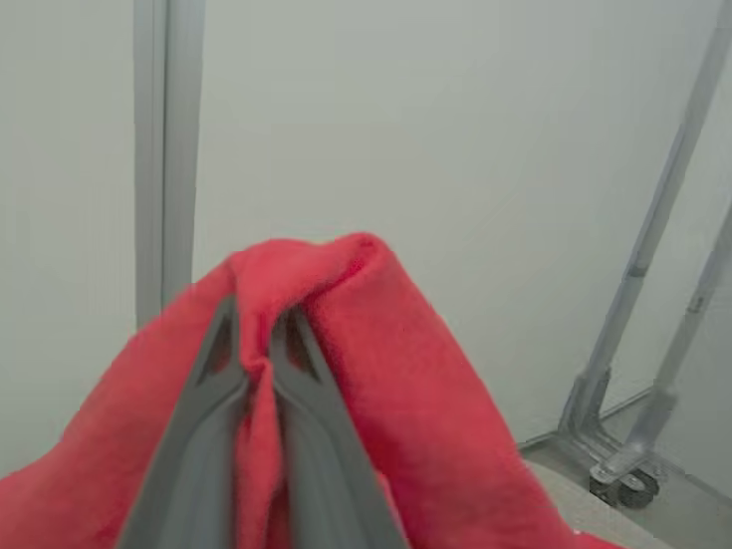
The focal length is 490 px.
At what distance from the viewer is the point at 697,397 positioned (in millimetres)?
1184

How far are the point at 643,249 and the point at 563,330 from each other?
246 millimetres

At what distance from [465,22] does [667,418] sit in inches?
40.74

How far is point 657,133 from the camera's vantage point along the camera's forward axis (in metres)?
1.003

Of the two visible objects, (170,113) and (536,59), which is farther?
(536,59)

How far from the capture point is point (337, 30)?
0.537 m

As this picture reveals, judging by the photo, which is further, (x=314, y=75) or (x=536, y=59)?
(x=536, y=59)

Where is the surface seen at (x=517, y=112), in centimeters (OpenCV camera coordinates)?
(21.4, -23.5, 76.0)

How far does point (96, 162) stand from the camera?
1.405ft

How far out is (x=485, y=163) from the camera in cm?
76.5

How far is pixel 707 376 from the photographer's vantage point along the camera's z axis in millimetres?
1171

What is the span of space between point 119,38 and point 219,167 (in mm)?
159

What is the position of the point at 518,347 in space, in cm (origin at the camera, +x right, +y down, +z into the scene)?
(29.2, 14.4, 103.1)

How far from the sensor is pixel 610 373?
1268 millimetres

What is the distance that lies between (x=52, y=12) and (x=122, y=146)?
12.6 cm

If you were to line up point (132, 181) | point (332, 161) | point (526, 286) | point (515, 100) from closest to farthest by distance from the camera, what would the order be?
1. point (132, 181)
2. point (332, 161)
3. point (515, 100)
4. point (526, 286)

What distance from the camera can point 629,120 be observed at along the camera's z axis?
0.933 m

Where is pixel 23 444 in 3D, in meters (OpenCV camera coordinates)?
(-0.386, 0.196, 0.486)

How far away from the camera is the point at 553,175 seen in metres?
0.871

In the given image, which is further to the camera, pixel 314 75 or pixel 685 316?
pixel 685 316

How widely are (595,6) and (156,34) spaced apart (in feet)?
2.107

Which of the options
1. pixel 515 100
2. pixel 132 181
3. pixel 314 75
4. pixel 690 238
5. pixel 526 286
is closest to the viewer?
pixel 132 181

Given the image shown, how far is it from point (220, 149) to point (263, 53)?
108mm
